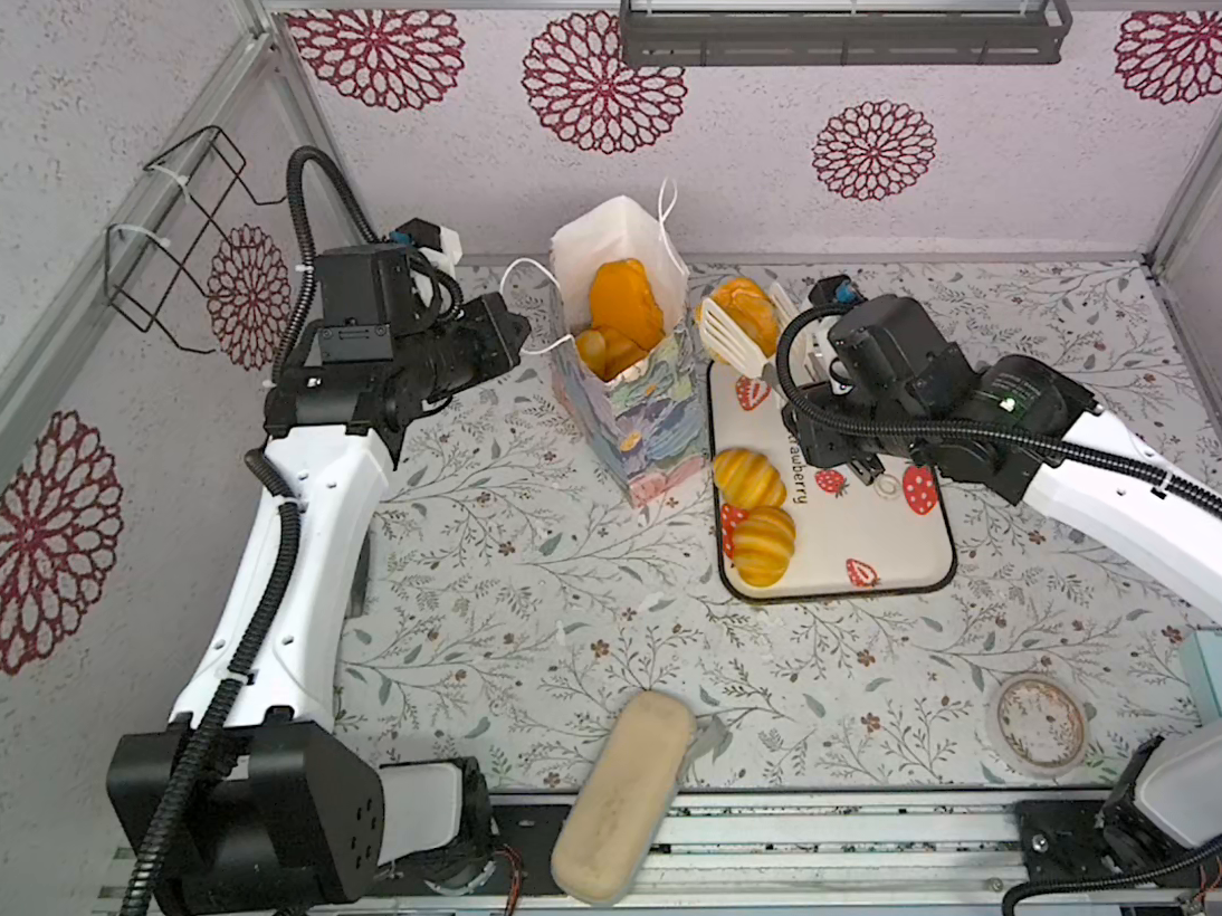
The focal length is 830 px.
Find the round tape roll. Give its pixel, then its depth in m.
(1038, 725), 0.832 m
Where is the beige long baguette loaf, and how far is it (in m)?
(643, 746), 0.792 m
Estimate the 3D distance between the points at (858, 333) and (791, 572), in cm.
46.2
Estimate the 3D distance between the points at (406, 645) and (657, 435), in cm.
34.8
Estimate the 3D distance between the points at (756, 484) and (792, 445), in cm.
10.4
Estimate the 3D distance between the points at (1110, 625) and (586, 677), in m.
0.561
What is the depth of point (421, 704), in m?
0.846
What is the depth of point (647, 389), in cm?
82.1
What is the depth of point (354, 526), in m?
0.504
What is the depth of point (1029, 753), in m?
0.817
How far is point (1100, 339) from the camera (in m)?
1.154
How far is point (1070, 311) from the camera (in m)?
1.187
